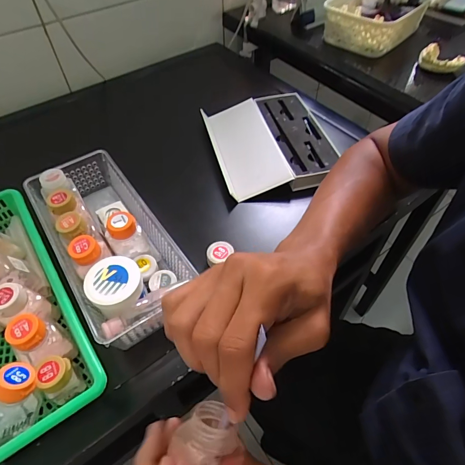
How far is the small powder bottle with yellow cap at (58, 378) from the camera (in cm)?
31.9
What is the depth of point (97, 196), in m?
0.37
